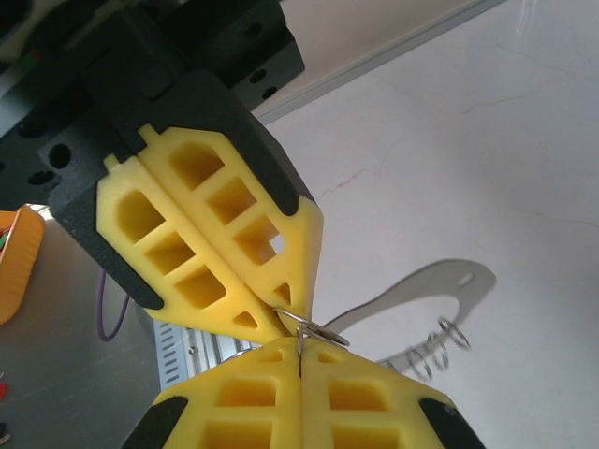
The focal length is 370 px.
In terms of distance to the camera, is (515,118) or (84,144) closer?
(84,144)

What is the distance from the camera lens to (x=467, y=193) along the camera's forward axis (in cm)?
46.7

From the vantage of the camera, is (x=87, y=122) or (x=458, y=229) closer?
(x=87, y=122)

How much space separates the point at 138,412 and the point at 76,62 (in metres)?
0.484

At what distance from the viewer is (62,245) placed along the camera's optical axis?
66.3 centimetres

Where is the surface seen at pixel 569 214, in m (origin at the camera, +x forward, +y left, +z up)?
(0.413, -0.309, 0.011)

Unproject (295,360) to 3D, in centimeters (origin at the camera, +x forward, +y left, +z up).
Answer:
(7.8, 0.0, -2.9)

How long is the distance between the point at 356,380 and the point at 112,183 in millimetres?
70

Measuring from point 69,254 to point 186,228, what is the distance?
0.671m

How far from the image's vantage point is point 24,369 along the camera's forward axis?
54.5 cm

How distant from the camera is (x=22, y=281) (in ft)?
2.042

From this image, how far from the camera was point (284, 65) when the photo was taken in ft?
0.425

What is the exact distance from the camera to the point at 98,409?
475 mm

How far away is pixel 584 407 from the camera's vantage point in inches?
12.80

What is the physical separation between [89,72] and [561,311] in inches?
17.36

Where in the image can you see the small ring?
(323, 333)

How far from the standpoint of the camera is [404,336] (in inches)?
15.80

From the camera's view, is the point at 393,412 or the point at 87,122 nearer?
the point at 393,412
